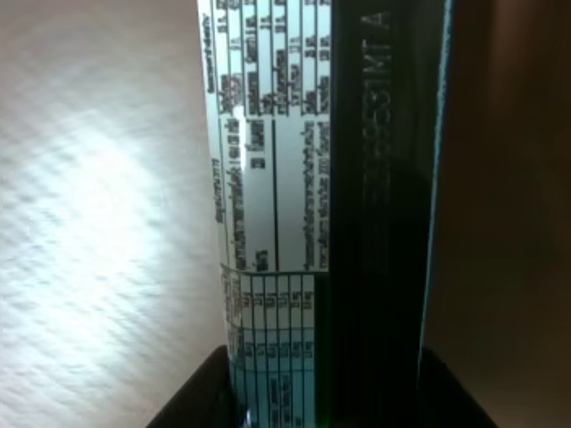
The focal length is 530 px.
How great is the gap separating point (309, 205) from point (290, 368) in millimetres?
24

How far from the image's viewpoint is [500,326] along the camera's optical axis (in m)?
0.111

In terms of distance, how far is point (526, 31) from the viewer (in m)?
0.090

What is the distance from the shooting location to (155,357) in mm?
118

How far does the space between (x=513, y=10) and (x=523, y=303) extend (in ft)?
0.194

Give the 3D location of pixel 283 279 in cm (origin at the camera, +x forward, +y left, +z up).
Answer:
(7.1, 0.0, -0.9)

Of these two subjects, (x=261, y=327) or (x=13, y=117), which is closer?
(x=261, y=327)

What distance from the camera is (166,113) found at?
9.8 centimetres

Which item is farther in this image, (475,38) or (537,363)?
(537,363)

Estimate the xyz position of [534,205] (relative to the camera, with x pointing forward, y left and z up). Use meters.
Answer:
(0.101, -0.049, 0.002)

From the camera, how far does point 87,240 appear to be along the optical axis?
10.9 centimetres

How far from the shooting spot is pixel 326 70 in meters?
0.062

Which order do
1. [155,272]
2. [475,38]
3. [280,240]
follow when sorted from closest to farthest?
[280,240] → [475,38] → [155,272]

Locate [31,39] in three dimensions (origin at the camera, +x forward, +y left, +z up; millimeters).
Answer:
(95, 45, 31)

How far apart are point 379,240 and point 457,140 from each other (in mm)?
39

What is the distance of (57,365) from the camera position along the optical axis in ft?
0.394

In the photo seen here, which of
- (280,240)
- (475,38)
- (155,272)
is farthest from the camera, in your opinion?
(155,272)

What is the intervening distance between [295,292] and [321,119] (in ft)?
0.077

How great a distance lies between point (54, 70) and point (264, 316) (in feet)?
0.198

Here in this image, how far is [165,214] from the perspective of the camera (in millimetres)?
106

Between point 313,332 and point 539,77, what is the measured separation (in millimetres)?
62

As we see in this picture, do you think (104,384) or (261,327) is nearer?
(261,327)

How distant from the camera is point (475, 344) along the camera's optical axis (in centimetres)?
11.3
